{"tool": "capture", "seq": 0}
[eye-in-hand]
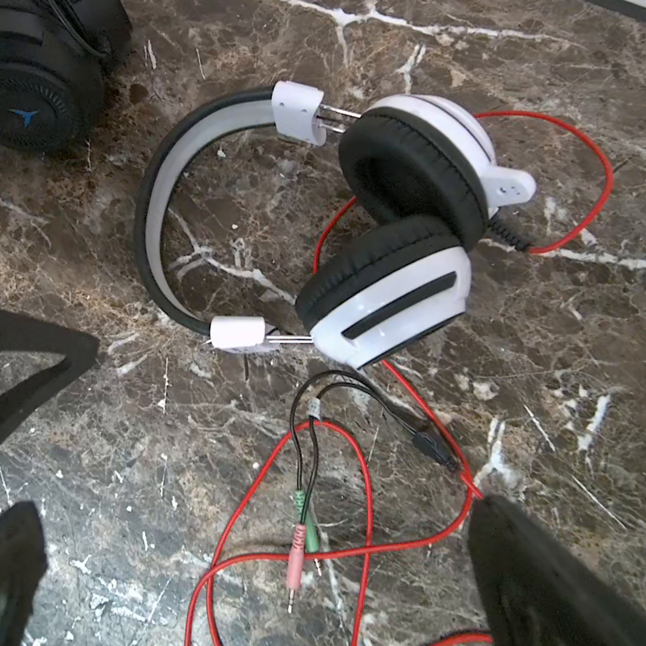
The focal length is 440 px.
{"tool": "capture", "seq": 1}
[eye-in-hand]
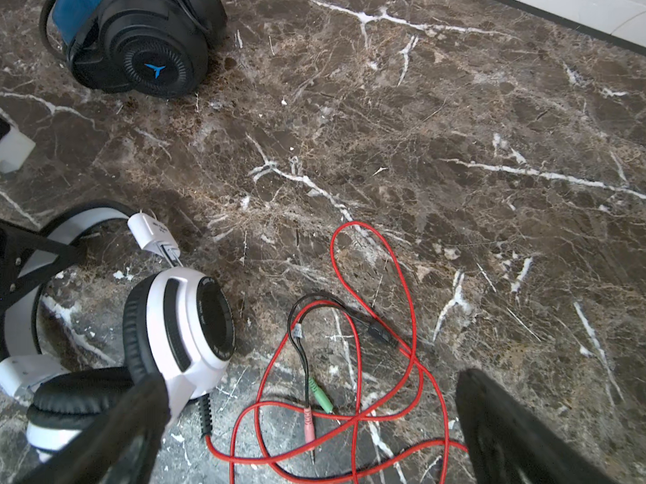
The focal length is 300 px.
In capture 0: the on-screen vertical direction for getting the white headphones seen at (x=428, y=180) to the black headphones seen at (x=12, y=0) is up
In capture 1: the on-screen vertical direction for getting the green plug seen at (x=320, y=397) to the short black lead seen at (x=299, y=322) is up
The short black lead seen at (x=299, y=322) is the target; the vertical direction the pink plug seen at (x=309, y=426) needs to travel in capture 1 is up.
